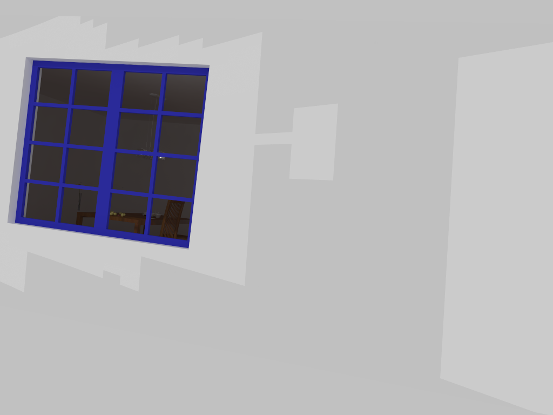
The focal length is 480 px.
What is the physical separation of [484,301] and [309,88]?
1.90 m

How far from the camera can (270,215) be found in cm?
354

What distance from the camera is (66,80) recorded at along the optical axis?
6625 millimetres

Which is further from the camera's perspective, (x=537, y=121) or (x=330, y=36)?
(x=330, y=36)

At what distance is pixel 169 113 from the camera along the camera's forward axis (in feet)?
12.6

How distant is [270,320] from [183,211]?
614cm

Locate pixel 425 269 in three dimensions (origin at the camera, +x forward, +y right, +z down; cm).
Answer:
(326, 102, 42)

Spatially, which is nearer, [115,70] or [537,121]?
[537,121]

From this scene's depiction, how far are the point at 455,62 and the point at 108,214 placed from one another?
290 centimetres

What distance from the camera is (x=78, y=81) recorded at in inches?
260

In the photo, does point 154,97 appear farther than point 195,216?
Yes

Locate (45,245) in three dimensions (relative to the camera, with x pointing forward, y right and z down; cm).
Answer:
(402, -194, 31)

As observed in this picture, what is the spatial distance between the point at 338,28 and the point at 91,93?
5103 millimetres

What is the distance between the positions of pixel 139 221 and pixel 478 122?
4.28 meters

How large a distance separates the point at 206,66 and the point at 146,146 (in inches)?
244

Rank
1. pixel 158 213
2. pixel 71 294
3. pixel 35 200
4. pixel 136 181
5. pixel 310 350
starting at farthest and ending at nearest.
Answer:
1. pixel 136 181
2. pixel 35 200
3. pixel 158 213
4. pixel 71 294
5. pixel 310 350

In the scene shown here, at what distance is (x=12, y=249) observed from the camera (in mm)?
4097

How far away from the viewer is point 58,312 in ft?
13.0

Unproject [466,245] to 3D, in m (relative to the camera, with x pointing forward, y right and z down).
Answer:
(3.20, 1.27, 0.25)

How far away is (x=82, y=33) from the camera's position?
397 cm

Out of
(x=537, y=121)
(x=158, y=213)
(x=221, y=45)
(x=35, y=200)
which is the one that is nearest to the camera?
(x=537, y=121)

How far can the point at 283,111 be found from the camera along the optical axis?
11.6ft

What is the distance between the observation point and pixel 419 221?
3.28 m
